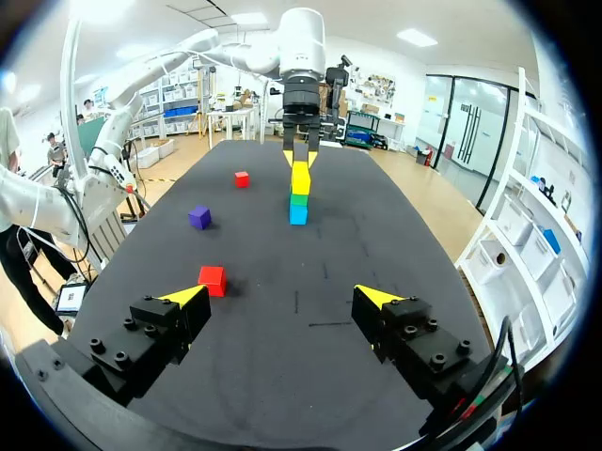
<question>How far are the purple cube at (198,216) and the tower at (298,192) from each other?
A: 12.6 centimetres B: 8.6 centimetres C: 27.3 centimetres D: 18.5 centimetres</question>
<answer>D</answer>
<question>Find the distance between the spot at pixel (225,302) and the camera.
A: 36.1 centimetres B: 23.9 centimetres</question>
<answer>B</answer>
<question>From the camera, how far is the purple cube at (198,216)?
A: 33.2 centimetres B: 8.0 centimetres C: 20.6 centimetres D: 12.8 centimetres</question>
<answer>A</answer>
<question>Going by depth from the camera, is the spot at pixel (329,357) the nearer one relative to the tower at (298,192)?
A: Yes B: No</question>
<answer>A</answer>
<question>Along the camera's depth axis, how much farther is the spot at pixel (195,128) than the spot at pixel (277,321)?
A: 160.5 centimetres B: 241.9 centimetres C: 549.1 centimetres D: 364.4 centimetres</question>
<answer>D</answer>
